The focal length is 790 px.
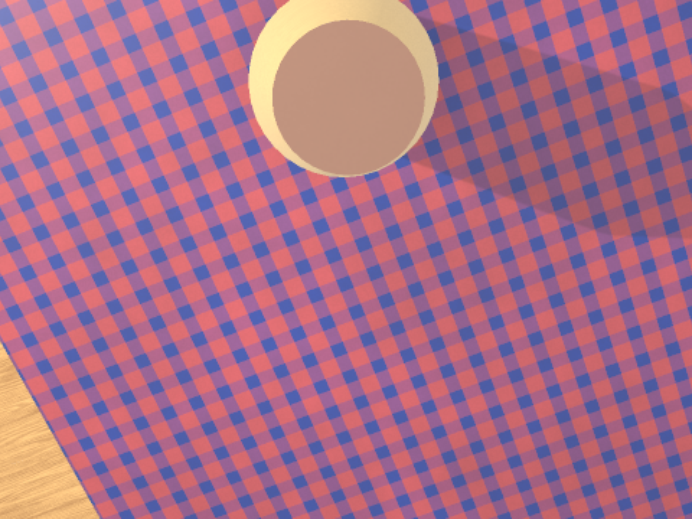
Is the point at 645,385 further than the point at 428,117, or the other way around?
the point at 645,385

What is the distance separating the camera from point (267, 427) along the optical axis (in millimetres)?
329

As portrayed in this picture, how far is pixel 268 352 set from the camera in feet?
1.048

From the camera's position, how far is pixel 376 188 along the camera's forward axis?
0.301m

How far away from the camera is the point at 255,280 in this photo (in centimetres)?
31.1

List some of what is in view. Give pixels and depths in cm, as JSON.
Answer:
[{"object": "bottle", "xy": [343, 84], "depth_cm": 15.4}]

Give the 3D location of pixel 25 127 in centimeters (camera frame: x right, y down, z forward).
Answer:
(-11.9, -4.9, 29.1)

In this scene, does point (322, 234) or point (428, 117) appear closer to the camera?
point (428, 117)

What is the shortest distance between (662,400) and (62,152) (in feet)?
0.850

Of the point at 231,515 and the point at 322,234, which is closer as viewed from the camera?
the point at 322,234

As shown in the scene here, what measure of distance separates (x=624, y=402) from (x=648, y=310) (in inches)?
1.62

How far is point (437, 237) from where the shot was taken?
0.307m

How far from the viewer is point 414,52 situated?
7.04 inches

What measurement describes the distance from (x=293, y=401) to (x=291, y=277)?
54 mm

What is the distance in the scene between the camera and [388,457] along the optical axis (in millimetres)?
335

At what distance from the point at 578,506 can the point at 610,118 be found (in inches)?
6.55

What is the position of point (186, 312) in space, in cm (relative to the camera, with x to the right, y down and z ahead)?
(-6.3, 2.1, 31.4)

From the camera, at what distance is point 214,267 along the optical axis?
0.309 m
